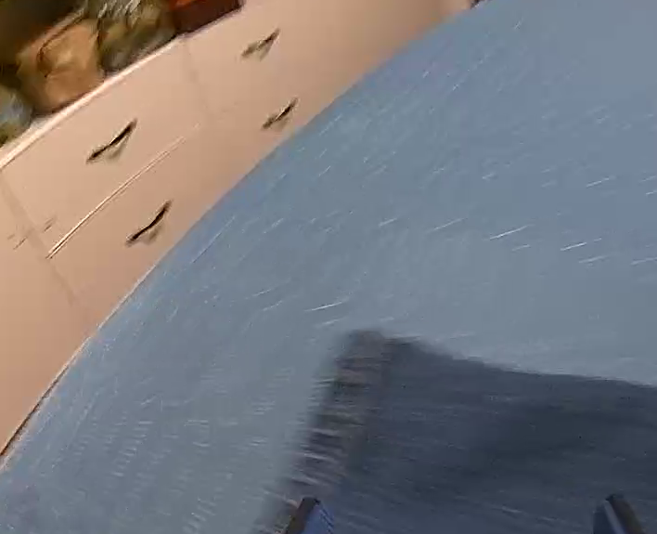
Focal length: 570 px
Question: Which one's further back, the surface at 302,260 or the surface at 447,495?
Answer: The surface at 302,260

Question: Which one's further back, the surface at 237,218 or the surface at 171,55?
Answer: The surface at 171,55

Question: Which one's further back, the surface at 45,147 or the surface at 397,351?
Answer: The surface at 45,147

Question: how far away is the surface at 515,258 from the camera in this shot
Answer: Roughly 28.7 cm

